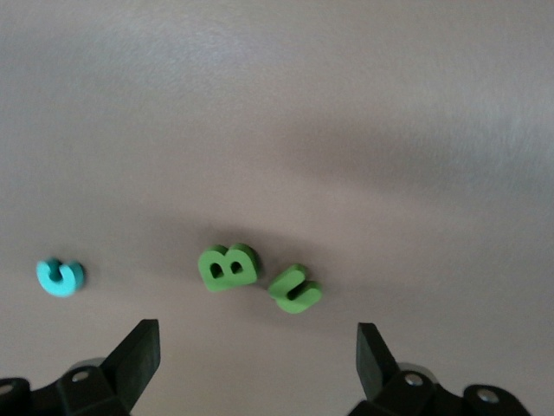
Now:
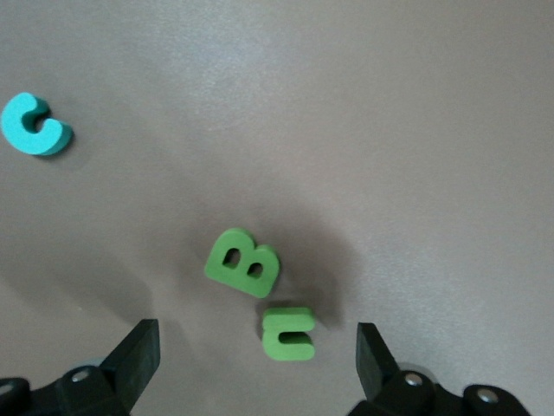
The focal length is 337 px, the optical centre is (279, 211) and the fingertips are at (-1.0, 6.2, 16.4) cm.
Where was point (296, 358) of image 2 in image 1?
[309, 303]
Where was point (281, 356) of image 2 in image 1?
[298, 308]
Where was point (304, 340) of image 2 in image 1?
[307, 287]
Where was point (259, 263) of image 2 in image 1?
[235, 261]
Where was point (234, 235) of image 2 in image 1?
[206, 255]
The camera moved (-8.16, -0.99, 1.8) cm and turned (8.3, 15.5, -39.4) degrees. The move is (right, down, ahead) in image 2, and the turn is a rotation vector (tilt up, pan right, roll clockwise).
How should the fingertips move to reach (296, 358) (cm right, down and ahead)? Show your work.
Same point in image 1: (309, 303)
Lens distortion: small
With the camera's turn undone = (309, 303) rotated by (-8.3, -15.5, 39.4) degrees = (134, 325)
Shift in x = 134 - 296 = -162 px
Pixels from centre = 134 - 279 = -145 px
Depth = (focal length * move right - pixels from centre * move ahead) / shift = (337 * (-8.16) - (-145) * 1.8) / (-162) = (-2749.92 - (-261)) / (-162) = -2488.92 / (-162) = 15.4 cm
Right of the camera = (x - centre x) * depth / focal length = (296 - 279) * 15.4 / 337 = 0.8 cm
Down from the camera = (y - centre y) * depth / focal length = (358 - 211) * 15.4 / 337 = 6.7 cm
From the fingertips = (right, down, depth) - fingertips = (0.8, 6.7, 15.4) - (-1.0, 6.2, 16.4) = (1.8, 0.5, -1.0) cm
Between the fingers? yes
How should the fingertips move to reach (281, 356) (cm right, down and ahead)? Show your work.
Same point in image 1: (298, 308)
Lens distortion: small
With the camera's turn undone = (298, 308) rotated by (-8.3, -15.5, 39.4) degrees = (120, 323)
Shift in x = 120 - 281 = -161 px
Pixels from centre = 120 - 279 = -159 px
Depth = (focal length * move right - pixels from centre * move ahead) / shift = (337 * (-8.16) - (-159) * 1.8) / (-161) = (-2749.92 - (-286.2)) / (-161) = -2463.72 / (-161) = 15.3 cm
Right of the camera = (x - centre x) * depth / focal length = (281 - 279) * 15.3 / 337 = 0.1 cm
Down from the camera = (y - centre y) * depth / focal length = (356 - 211) * 15.3 / 337 = 6.6 cm
From the fingertips = (right, down, depth) - fingertips = (0.1, 6.6, 15.3) - (-1.0, 6.2, 16.4) = (1.1, 0.4, -1.1) cm
Between the fingers? yes
